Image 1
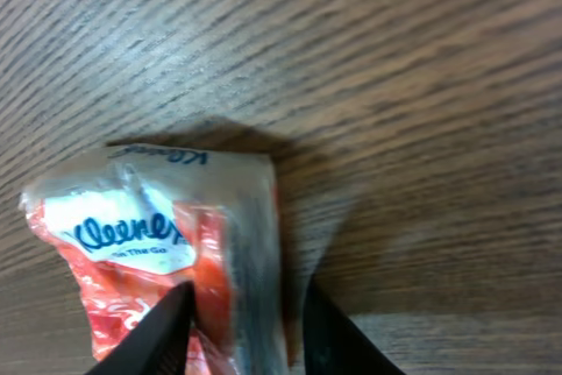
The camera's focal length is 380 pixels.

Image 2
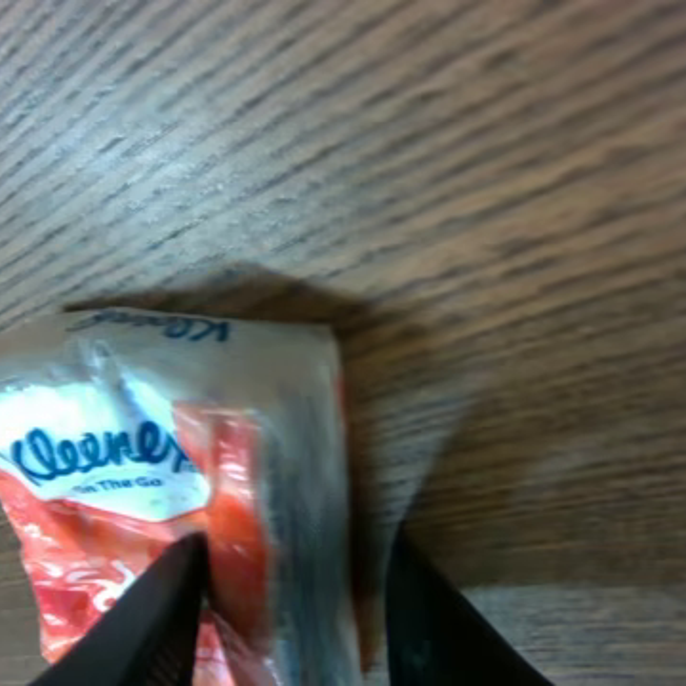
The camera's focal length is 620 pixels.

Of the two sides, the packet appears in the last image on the left.
